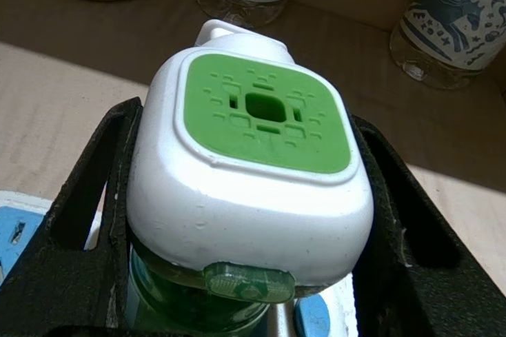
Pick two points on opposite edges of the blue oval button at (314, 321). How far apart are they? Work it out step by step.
Actual size ≈ 1.4 cm
Edges: (295, 325), (330, 319)
Size in the image = √((330 - 295)² + (325 - 319)²) = 36 px
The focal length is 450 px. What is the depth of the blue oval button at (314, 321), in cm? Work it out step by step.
Distance from the camera = focal length · actual size / size in the image = 450 · 1.4 / 36 = 17.5 cm
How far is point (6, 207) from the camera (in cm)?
15.9
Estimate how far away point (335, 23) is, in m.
0.36
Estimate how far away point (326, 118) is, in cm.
8.9
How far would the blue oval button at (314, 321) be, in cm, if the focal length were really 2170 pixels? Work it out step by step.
Distance from the camera = focal length · actual size / size in the image = 2170 · 1.4 / 36 = 84.4 cm
